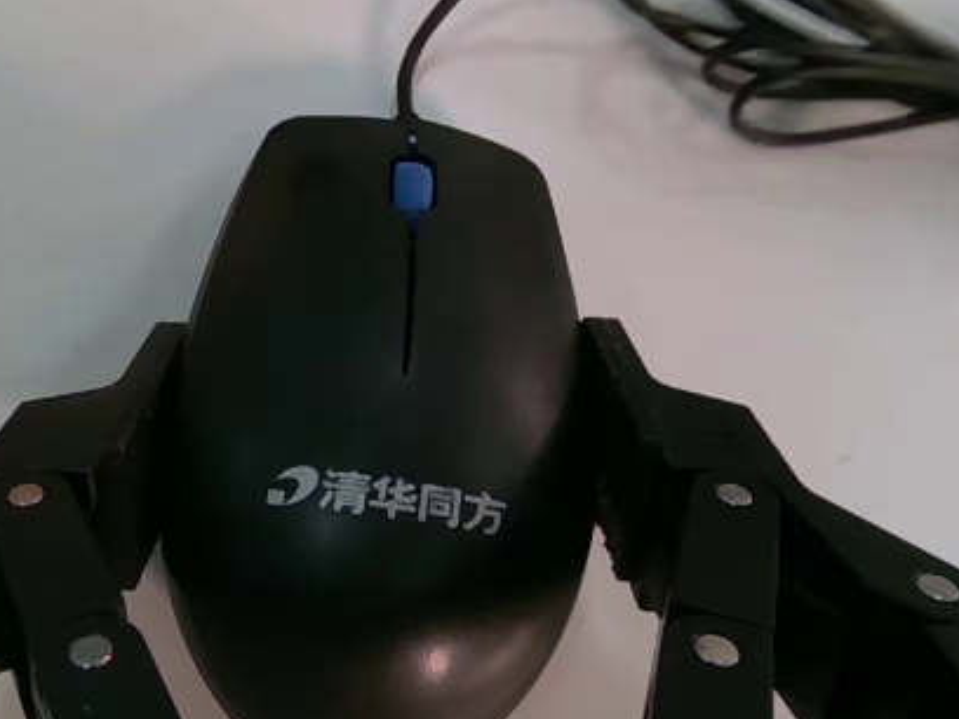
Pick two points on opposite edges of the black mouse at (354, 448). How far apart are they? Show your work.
Actual size ≈ 5.6 cm
Opposite edges: (177, 430), (591, 474)
Size in pixels = √((591 − 177)² + (474 − 430)²) = 416 px
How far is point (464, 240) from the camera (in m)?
0.146
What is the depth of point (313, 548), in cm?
12.0
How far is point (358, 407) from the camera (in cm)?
12.8
